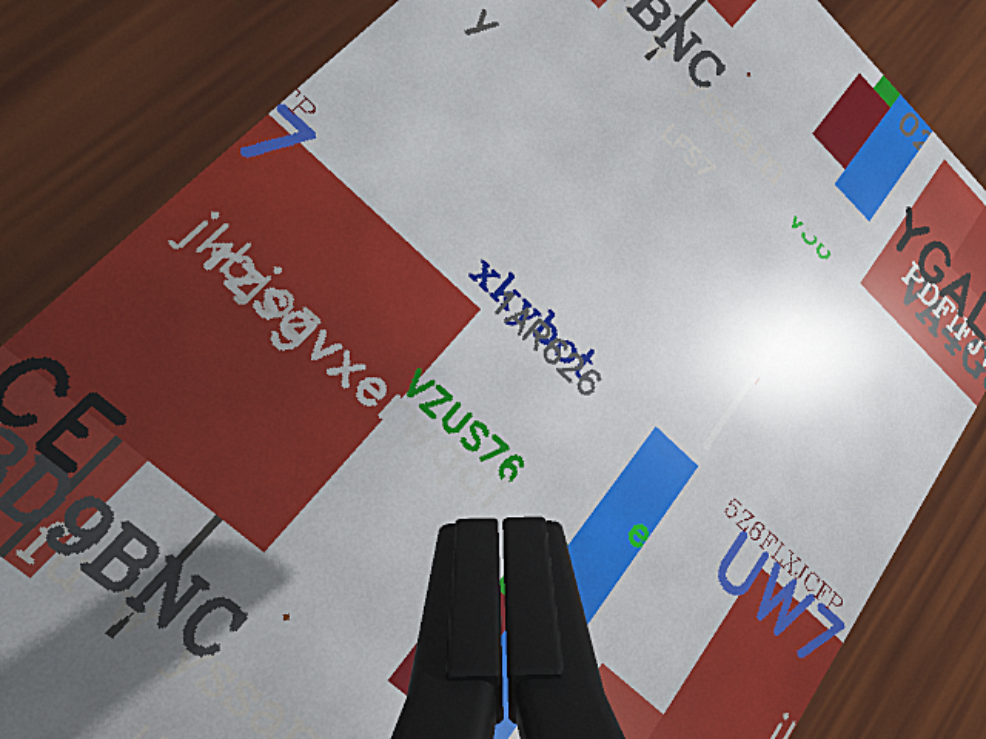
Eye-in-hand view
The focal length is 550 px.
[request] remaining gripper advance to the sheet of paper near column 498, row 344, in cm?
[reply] Approx. 5.7 centimetres.
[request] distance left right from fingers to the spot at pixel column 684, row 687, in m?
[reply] Right by 0.049 metres.
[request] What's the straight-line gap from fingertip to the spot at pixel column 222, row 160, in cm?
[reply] Approx. 10.7 centimetres.
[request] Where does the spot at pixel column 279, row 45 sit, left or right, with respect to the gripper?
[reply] Left.
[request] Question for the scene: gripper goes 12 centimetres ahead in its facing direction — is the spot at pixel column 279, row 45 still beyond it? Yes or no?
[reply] No.
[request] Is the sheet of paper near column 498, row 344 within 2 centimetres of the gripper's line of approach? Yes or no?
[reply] Yes.
